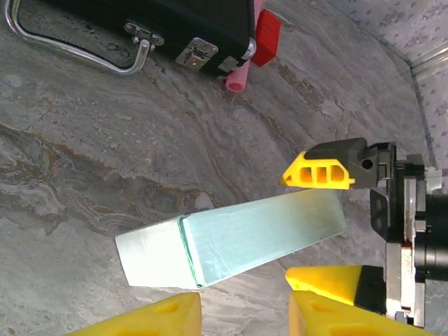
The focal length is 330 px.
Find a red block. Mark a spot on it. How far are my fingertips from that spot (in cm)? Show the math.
Where the fingertips would meet: at (243, 309), depth ≈ 9.3 cm
Red block: at (269, 25), depth ≈ 40.5 cm
Forward = object depth - fingertip depth = 40.5 - 9.3 = 31.2 cm
Right of the fingertips ≈ 3.7 cm
Down from the fingertips ≈ -23.7 cm
Total distance = sqrt(forward^2 + right^2 + down^2) = sqrt(31.2^2 + 3.7^2 + (-23.7)^2) = 39.4 cm
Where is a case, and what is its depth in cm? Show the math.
Position in the image: (202, 26)
Edges: (15, 31), (254, 31)
Span in pixels = 254 - 15 = 239 px
Actual span ≈ 20.1 cm
Distance = focal length * actual span / span in pixels = 330 * 20.1 / 239 = 27.8 cm
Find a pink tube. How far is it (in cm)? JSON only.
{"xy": [236, 83], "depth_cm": 36.1}
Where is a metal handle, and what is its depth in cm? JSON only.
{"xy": [71, 50], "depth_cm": 25.9}
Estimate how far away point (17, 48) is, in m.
0.244
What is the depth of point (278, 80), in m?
0.437
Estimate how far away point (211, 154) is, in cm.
33.5
